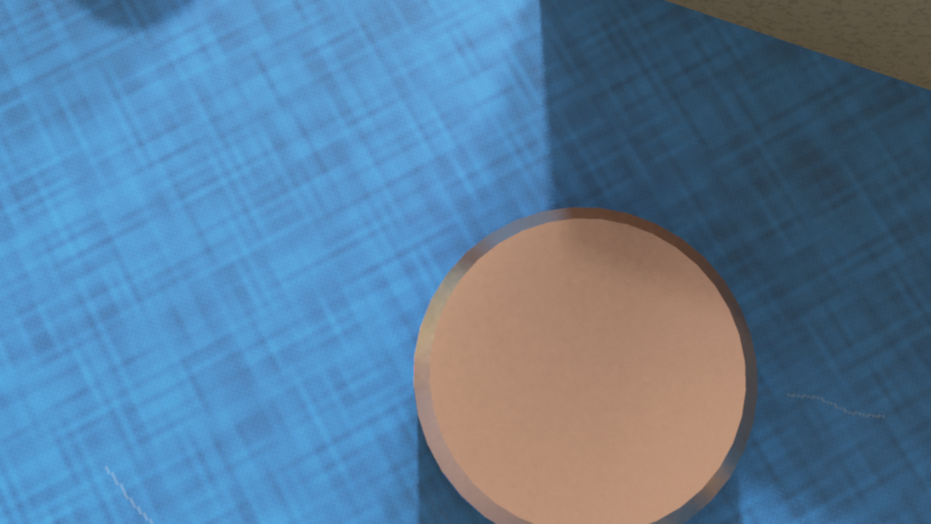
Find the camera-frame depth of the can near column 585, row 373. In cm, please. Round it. Approximately 27 centimetres
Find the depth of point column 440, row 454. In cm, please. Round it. Approximately 26 centimetres
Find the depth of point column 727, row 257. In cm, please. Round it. Approximately 31 centimetres
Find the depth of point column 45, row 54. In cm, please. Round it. Approximately 32 centimetres
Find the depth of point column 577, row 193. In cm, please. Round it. Approximately 31 centimetres
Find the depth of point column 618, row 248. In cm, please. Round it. Approximately 27 centimetres
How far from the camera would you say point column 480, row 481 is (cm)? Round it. Approximately 26 centimetres
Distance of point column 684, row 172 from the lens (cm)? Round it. Approximately 31 centimetres
